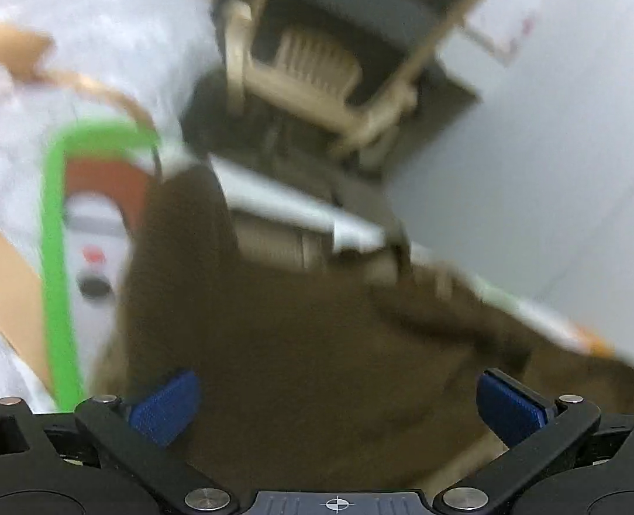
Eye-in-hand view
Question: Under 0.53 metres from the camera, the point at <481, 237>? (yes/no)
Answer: No

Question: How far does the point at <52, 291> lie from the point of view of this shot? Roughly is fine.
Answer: 0.2 metres

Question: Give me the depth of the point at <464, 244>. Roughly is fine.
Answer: 1.3 metres

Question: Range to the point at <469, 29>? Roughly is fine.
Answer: 1.3 metres

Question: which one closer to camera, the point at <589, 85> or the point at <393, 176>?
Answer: The point at <589, 85>

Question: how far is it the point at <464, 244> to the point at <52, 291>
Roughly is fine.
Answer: 1.3 metres

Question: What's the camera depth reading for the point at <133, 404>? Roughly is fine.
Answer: 0.1 metres

